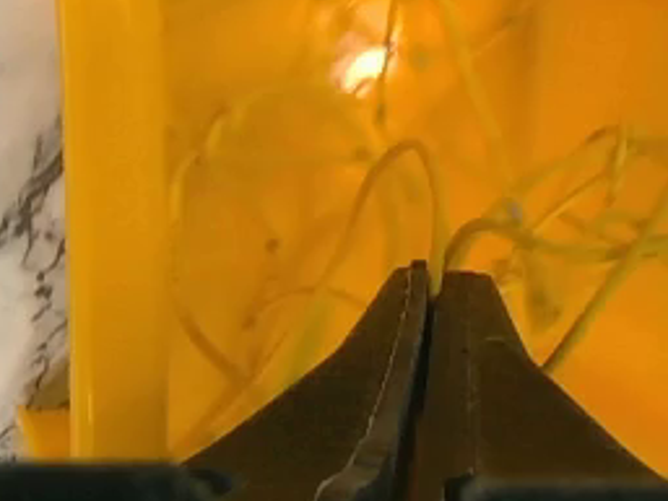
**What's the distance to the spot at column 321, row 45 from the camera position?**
Depth: 19.8 cm.

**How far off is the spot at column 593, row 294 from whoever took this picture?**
It's about 20.7 cm away.

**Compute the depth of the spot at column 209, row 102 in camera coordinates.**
The depth is 19.3 cm.

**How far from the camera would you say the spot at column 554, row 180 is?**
21.6 cm, roughly.

